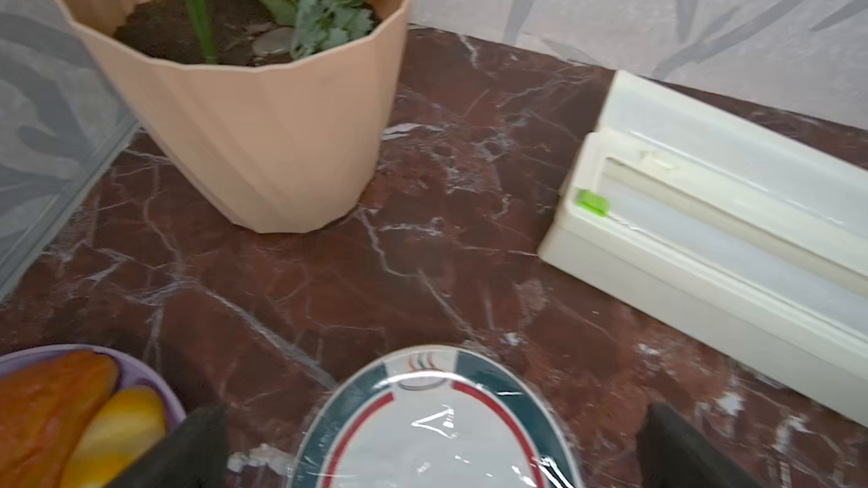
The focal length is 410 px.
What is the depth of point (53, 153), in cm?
38.2
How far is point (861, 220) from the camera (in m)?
0.331
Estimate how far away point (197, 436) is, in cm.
8.5
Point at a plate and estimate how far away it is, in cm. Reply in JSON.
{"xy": [439, 474], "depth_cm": 27.0}
